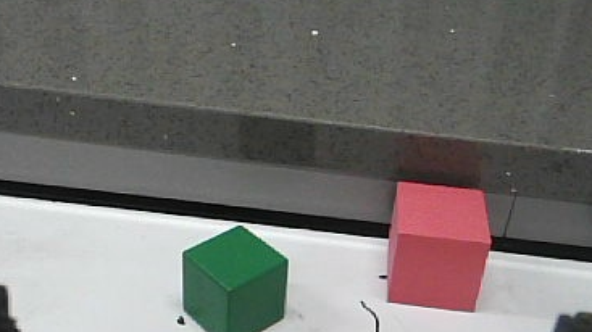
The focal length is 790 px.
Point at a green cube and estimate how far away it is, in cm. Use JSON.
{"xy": [234, 274], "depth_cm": 47.8}
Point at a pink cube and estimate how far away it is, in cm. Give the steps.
Pixel: (439, 242)
Edge pixels: (432, 307), (447, 187)
Size in the image = √((447 − 432)² + (307 − 187)²) = 121 px
Real size ≈ 8.3 cm
Depth = focal length × real size ÷ size in the image = 790 × 8.3 ÷ 121 = 54.2 cm
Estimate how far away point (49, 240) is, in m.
0.57
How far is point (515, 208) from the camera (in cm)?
57.8
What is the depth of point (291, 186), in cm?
58.7
